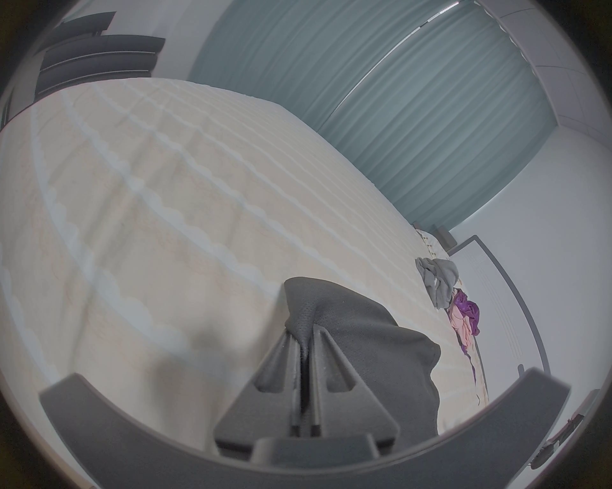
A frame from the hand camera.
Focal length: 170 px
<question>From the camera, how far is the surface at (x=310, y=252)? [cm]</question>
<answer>20.8 cm</answer>
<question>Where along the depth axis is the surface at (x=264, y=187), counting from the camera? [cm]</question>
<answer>22.6 cm</answer>
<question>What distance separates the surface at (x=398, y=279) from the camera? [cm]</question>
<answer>35.0 cm</answer>
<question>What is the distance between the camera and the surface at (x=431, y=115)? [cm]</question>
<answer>93.2 cm</answer>
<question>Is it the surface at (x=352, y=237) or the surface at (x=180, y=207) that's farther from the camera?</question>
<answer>The surface at (x=352, y=237)</answer>
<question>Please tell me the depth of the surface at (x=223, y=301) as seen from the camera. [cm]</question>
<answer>11.1 cm</answer>
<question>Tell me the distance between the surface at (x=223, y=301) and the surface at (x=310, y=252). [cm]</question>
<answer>12.3 cm</answer>
